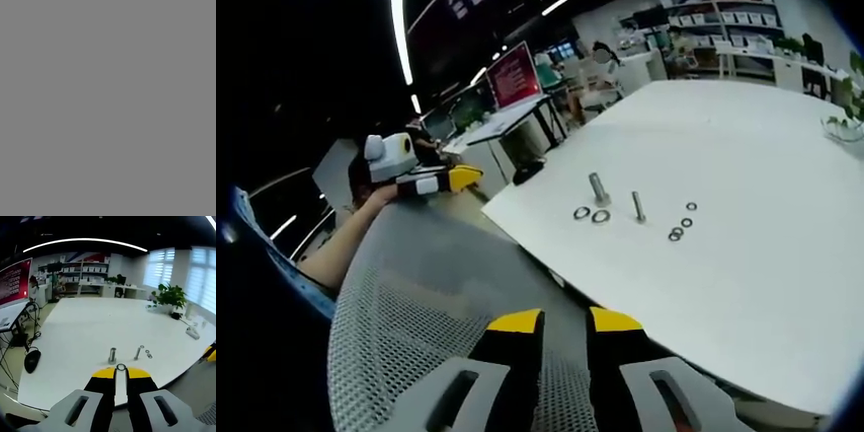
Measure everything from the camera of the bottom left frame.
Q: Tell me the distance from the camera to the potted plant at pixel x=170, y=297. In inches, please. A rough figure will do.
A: approximately 33 inches
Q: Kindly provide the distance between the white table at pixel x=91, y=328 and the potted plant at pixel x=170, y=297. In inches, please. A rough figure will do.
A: approximately 34 inches
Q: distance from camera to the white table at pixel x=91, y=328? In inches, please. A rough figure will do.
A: approximately 22 inches
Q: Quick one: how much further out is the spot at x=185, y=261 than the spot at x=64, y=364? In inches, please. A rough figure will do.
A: approximately 53 inches
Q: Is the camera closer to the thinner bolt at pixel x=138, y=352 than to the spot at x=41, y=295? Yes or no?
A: yes
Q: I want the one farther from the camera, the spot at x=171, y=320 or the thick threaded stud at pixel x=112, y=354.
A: the spot at x=171, y=320
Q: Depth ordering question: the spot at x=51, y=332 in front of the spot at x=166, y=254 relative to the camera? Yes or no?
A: yes
